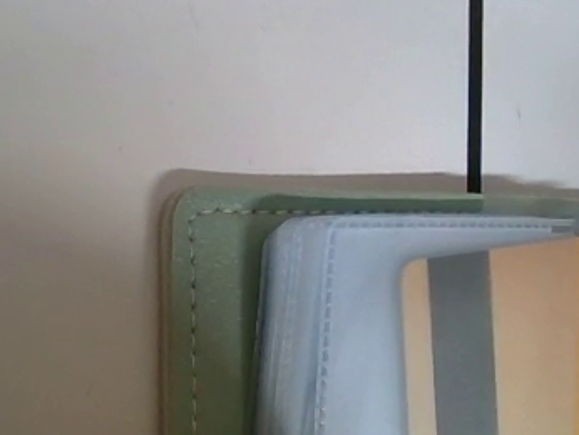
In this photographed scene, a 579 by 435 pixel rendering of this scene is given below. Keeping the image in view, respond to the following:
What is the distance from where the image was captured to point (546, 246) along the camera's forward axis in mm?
126

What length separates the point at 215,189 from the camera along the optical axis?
9.0 cm

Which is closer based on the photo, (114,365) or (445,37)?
(114,365)

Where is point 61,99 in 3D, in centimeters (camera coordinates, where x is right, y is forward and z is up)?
(-2.7, 7.9, 1.4)

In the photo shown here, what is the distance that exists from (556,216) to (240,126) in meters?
0.072

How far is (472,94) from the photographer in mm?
122

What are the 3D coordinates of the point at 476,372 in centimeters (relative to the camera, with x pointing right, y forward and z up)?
(3.2, 11.3, -2.7)

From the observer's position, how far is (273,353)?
0.091 meters

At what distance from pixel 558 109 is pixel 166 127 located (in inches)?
3.49

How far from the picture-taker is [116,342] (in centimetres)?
8.3

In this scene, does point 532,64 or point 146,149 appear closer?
point 146,149

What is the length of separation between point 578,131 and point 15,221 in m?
0.116

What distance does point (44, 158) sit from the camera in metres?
0.078

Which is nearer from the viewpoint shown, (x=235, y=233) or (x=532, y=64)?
(x=235, y=233)

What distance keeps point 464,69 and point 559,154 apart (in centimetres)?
3.4

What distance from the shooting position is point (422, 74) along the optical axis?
114mm

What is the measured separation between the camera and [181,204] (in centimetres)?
8.6

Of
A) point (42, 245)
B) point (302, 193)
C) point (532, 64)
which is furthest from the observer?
point (532, 64)

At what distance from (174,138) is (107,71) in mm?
12

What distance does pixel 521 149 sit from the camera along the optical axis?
131 mm

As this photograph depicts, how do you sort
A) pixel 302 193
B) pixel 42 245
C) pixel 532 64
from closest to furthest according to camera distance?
pixel 42 245 → pixel 302 193 → pixel 532 64

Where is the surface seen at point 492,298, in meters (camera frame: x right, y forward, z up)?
(0.036, 0.116, -0.014)

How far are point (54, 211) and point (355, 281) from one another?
4.4 centimetres
